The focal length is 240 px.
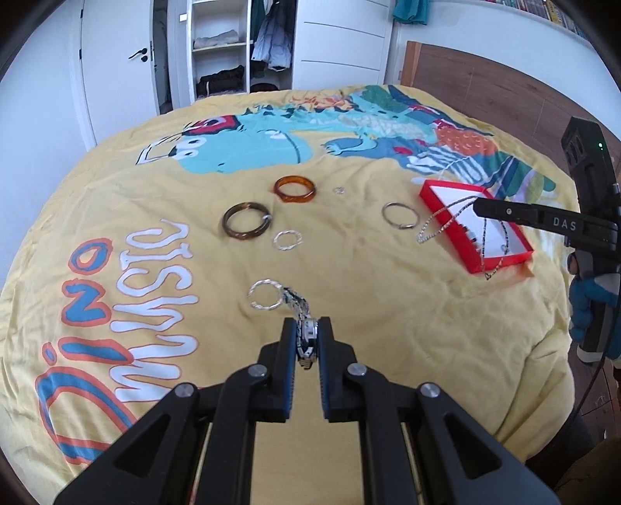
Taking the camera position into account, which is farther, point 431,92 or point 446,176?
point 431,92

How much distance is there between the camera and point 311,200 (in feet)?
1.321

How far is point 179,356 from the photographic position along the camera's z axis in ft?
0.656

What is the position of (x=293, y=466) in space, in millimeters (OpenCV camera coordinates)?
(-12, 174, 146)

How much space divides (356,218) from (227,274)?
8.76 inches

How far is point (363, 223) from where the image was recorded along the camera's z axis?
0.371 meters

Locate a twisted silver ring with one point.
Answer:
(265, 294)

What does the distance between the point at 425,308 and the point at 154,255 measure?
0.372 metres

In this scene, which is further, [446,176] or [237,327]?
[446,176]

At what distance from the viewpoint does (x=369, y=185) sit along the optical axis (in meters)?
0.444

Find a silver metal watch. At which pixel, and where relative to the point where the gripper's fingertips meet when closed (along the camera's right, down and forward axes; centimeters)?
(306,334), offset (0.0, -0.1, -2.4)

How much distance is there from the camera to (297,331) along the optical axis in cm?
10.6

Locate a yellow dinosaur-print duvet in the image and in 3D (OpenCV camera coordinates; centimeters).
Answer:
[349,319], at (4.7, 6.3, 25.6)

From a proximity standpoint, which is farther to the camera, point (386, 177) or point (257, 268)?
point (386, 177)

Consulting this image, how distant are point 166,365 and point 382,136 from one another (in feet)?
2.545

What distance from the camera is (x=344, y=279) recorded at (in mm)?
294

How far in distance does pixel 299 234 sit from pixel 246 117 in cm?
60.6

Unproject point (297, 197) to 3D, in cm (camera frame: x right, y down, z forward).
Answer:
(-1.6, -10.8, 39.0)

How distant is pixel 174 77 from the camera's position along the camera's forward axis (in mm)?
1262

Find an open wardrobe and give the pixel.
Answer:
(232, 51)

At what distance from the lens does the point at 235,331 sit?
235 mm
